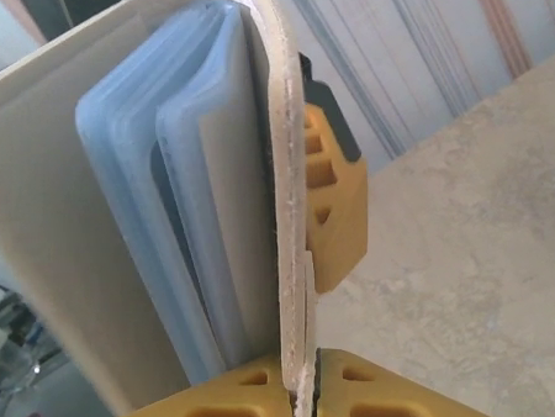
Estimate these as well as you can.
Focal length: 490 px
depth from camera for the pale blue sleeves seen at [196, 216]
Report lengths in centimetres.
The depth is 7.8 centimetres.
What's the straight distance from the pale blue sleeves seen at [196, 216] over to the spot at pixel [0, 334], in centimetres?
Around 94.8 centimetres, point to point.
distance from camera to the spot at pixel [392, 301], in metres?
The camera is 0.498 metres from the spot at pixel [392, 301].
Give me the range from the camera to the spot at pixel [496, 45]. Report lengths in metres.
Close to 0.698 metres.
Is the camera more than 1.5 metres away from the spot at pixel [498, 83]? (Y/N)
N
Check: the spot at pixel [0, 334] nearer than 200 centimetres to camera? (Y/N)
Y
